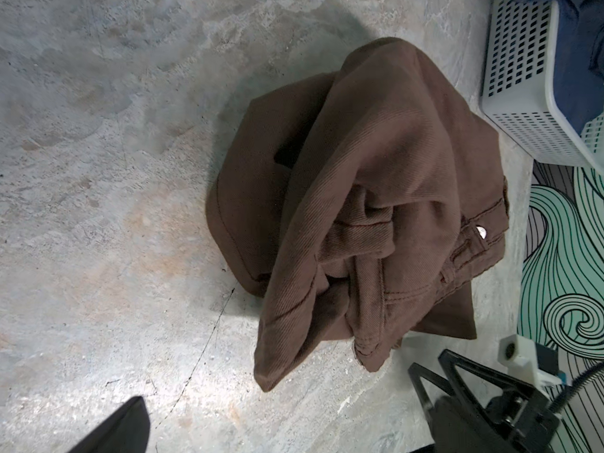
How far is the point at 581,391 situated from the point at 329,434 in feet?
1.93

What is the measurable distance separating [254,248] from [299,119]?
100 millimetres

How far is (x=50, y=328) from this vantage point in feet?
0.60

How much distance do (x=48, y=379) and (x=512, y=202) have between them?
2.417 ft

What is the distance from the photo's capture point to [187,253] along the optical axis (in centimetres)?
23.6

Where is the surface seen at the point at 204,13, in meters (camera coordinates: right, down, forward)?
(-0.080, -0.161, 0.245)

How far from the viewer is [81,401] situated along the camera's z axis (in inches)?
7.63

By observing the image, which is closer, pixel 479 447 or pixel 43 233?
pixel 479 447

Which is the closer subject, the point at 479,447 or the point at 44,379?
the point at 479,447

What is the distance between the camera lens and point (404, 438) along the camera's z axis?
41.0 cm

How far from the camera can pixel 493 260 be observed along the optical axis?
0.35 metres

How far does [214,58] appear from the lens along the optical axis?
25.0cm

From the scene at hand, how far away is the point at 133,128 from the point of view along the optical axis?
0.21 meters

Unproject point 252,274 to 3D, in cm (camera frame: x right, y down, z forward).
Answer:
(-4.2, 3.9, 25.1)

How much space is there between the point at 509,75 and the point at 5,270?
2.043 ft

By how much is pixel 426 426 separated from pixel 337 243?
38.1cm

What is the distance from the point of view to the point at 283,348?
185 millimetres

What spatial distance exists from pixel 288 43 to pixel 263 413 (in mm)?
334

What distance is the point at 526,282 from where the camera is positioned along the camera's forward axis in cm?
70.2

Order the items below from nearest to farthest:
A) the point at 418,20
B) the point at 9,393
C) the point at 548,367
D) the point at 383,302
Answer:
the point at 9,393 → the point at 383,302 → the point at 548,367 → the point at 418,20

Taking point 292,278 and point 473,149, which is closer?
point 292,278

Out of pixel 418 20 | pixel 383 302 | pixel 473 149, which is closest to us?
pixel 383 302

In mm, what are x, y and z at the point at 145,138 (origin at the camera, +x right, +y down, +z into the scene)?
(-117, -60, 219)
